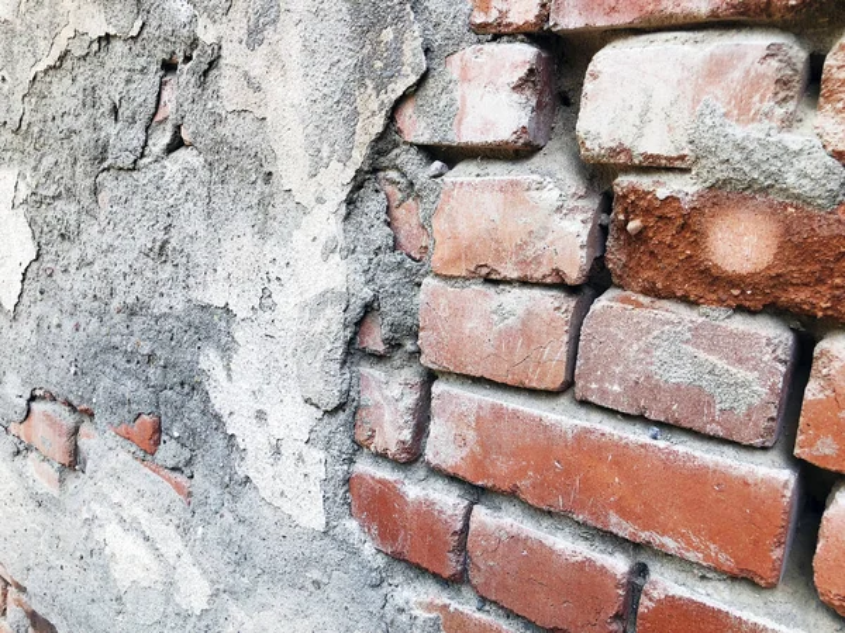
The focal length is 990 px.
Report the longest visible dimension of the red brick at pixel (x=620, y=480). Tell me briefly.
Looks like 8.5 inches.
